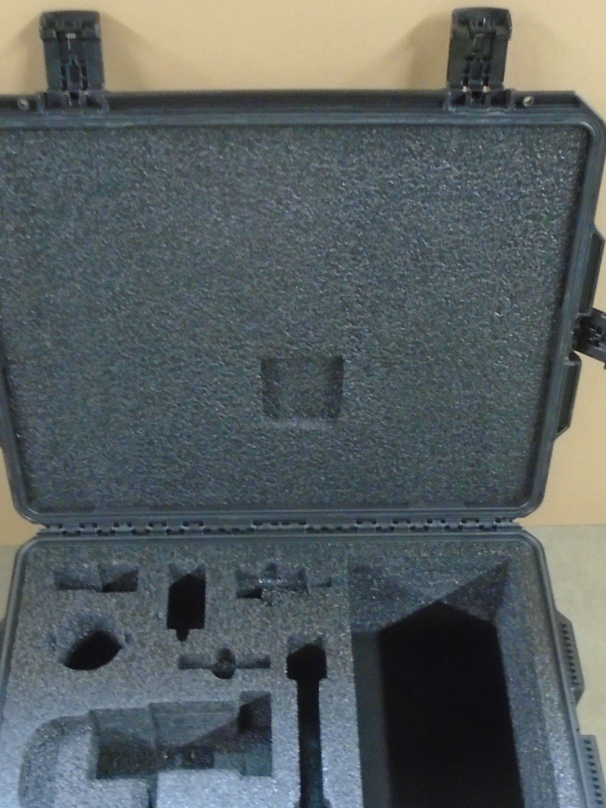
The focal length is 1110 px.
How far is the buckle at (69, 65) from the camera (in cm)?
94.2
